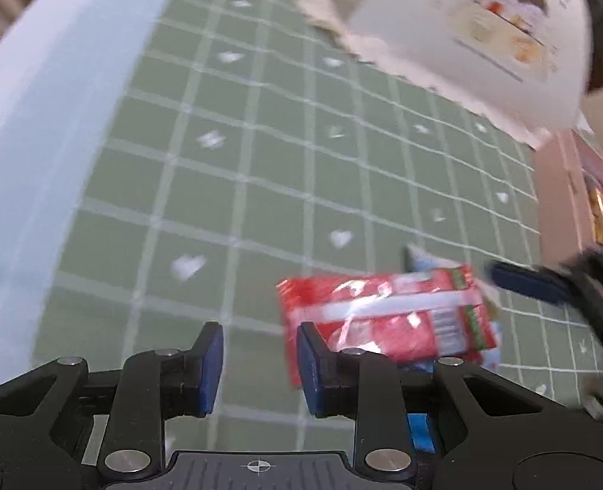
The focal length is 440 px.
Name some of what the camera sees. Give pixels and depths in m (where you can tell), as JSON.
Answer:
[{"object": "green checked tablecloth", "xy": [256, 167], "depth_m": 0.297}, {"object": "red snack packet", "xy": [386, 316]}, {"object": "pink box", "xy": [575, 190], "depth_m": 0.397}]

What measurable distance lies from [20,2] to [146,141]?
2.193ft

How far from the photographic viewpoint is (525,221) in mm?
421

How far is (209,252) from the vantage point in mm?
250

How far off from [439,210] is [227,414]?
243 millimetres

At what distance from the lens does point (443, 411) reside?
87 mm

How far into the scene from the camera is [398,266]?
12.21 inches

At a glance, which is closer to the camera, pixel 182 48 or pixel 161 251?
pixel 161 251

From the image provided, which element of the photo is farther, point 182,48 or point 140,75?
point 182,48

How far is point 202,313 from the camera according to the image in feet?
0.758

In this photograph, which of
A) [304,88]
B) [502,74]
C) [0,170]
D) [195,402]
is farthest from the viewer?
[502,74]

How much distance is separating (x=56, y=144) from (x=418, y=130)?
1.040ft

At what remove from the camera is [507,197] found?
1.392 ft

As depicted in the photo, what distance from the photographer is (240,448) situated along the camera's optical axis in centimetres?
20.5

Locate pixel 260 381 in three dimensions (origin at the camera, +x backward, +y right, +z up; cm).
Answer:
(-22.7, -2.1, -7.2)

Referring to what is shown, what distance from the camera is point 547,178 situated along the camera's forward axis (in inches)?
17.82

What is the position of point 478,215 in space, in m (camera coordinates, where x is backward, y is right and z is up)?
(-0.385, 0.163, 0.025)

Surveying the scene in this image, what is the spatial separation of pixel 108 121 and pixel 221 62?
117 mm
